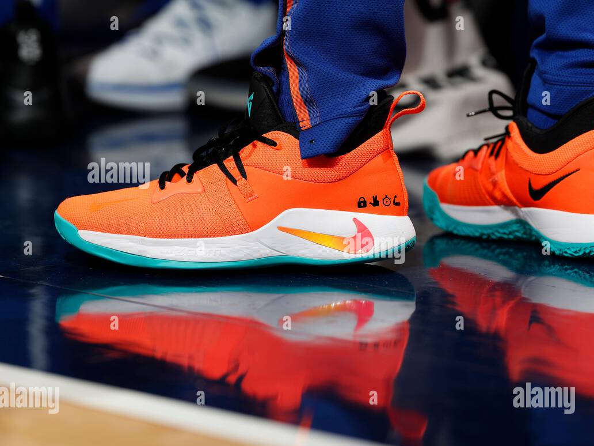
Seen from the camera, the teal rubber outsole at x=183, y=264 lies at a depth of 117.5 cm.
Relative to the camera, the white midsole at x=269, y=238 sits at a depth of 117.9 cm.
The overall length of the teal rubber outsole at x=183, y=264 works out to 30.6 cm.
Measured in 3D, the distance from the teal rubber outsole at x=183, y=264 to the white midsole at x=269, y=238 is 7.9 cm.
